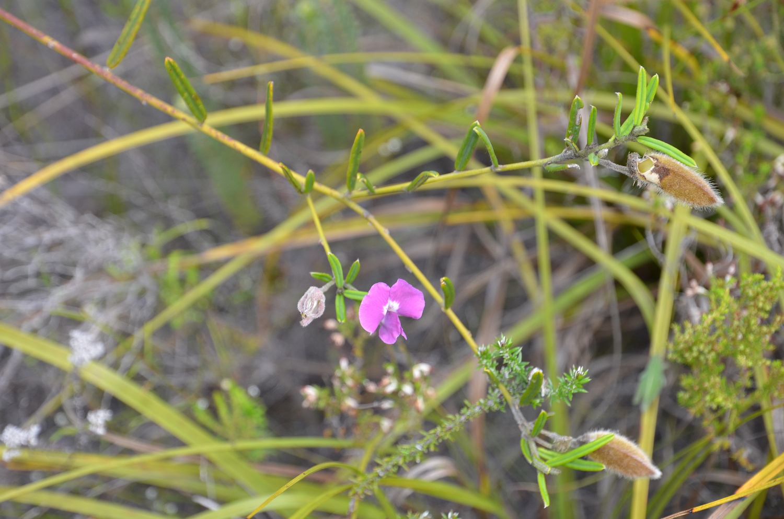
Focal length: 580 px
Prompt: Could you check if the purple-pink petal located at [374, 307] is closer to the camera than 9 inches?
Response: Yes.

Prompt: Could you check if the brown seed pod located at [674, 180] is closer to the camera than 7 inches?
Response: Yes.

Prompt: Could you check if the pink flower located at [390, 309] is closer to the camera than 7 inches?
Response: Yes.

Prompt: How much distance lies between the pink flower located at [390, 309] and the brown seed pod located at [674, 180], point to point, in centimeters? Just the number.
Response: 6.7

